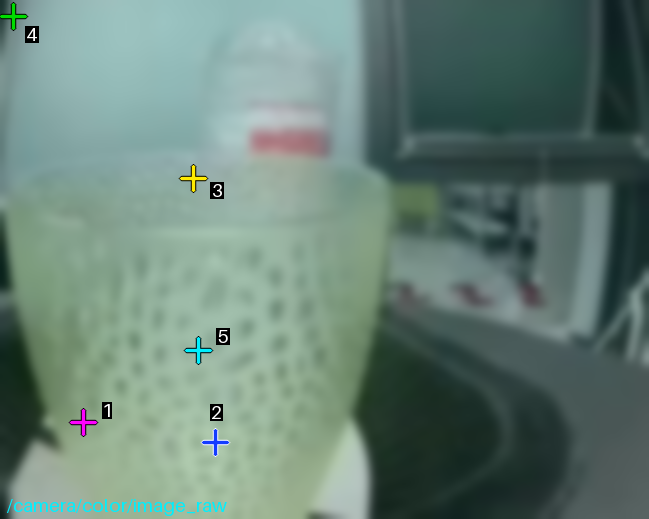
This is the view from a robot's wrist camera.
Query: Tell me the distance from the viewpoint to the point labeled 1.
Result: About 2.6 inches.
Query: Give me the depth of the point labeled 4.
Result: Roughly 43.1 inches from the viewpoint.
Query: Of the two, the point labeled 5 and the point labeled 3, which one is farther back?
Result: That's the point labeled 3.
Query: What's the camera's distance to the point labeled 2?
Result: It's roughly 2.7 inches from the lens.
